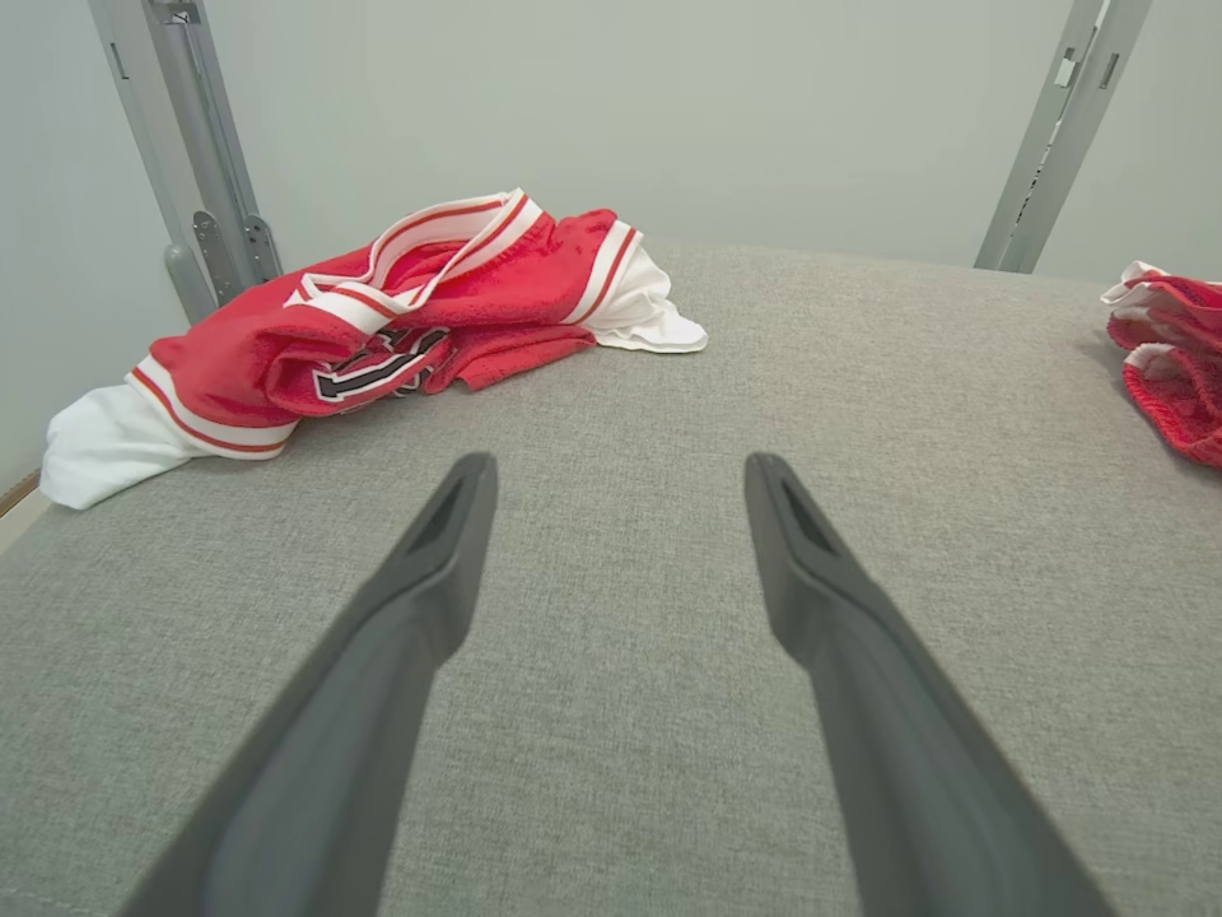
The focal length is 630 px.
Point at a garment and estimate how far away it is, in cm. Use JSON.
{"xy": [490, 288], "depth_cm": 31.9}
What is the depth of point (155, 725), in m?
0.190
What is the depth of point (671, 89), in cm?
70.5
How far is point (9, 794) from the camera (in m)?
0.177
